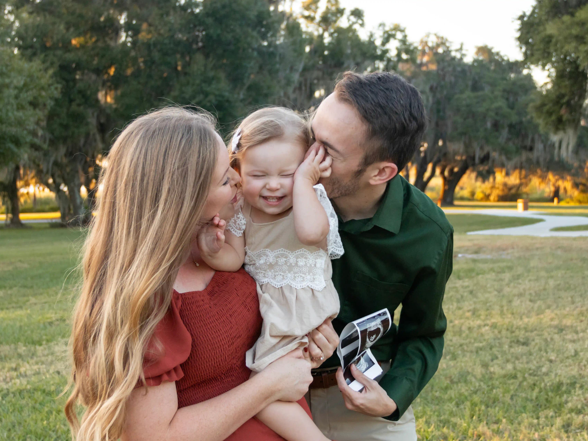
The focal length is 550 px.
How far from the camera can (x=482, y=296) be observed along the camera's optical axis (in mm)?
7908

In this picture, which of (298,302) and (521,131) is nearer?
(298,302)

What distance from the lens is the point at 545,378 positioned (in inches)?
186

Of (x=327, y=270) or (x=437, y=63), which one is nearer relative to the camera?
(x=327, y=270)

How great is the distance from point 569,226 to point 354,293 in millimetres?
19358

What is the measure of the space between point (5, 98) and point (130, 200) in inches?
551

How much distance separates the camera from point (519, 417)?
4018 millimetres

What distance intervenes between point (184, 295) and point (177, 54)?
2017 centimetres

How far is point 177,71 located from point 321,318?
2012 cm

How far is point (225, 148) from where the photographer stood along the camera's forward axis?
1690 mm

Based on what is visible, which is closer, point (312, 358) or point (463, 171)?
point (312, 358)

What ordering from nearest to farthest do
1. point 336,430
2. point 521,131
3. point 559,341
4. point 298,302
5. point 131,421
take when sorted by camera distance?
point 131,421, point 298,302, point 336,430, point 559,341, point 521,131

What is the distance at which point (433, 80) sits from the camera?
34.1 metres

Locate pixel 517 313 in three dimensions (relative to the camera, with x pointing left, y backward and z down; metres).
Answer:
(-2.80, -6.93, 1.17)

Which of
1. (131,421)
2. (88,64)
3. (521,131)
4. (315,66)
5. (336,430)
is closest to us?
(131,421)

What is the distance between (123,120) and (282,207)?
20.4 m

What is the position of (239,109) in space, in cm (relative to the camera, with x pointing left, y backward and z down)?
(197, -1998, -404)

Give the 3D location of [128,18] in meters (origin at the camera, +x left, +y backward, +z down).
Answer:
(6.31, -20.93, -7.73)

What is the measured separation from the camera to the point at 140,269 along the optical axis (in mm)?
1487

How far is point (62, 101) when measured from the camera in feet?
66.2

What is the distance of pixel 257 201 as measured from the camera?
2.04 metres

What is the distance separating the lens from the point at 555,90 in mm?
14190

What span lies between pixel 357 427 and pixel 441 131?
35.0 metres
